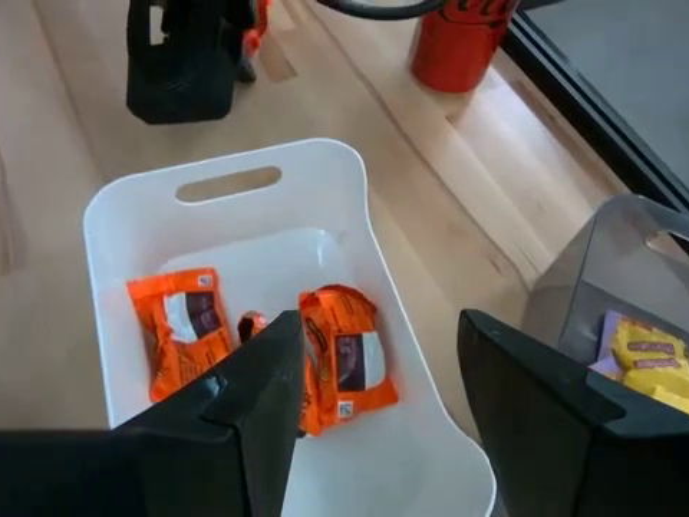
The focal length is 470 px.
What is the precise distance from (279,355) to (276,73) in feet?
1.115

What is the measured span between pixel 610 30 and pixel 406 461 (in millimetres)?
2131

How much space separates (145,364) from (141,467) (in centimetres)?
22.5

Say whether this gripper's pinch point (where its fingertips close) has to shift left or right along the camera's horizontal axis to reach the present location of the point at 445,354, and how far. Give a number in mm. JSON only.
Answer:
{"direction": "right", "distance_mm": 50}

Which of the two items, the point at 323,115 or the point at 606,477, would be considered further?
the point at 323,115

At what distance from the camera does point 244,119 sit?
351 mm

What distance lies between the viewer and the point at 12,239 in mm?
291

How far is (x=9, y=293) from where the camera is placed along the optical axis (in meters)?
0.276

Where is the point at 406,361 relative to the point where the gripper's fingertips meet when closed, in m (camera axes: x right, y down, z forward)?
(0.021, 0.035, 0.135)

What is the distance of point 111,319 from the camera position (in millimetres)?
207

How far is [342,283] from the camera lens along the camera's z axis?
0.296 m

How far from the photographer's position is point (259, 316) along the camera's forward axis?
0.818 feet

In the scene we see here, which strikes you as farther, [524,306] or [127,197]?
[524,306]

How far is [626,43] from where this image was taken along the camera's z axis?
5.905 feet

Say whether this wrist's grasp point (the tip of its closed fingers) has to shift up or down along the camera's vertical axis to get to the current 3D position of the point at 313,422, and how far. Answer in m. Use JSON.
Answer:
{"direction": "down", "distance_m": 0.068}

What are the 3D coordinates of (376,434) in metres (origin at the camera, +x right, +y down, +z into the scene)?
(0.018, 0.097, 0.260)

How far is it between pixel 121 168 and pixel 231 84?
10.5 cm

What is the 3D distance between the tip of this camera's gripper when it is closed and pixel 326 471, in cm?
17.0

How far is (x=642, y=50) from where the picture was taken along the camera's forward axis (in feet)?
5.880

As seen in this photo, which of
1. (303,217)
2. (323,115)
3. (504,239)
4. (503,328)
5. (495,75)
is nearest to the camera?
(503,328)

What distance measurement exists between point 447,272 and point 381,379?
9.5cm

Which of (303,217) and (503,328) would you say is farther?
(303,217)

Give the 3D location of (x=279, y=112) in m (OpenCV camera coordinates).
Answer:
(-0.050, -0.111, 0.357)

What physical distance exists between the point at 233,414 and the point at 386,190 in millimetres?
287

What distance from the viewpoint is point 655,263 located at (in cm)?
28.9

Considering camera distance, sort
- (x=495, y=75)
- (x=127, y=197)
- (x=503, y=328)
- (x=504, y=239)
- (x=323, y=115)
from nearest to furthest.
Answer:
(x=503, y=328) < (x=127, y=197) < (x=504, y=239) < (x=323, y=115) < (x=495, y=75)

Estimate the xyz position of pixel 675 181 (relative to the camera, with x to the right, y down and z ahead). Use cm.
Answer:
(25.0, -5.8, 34.8)
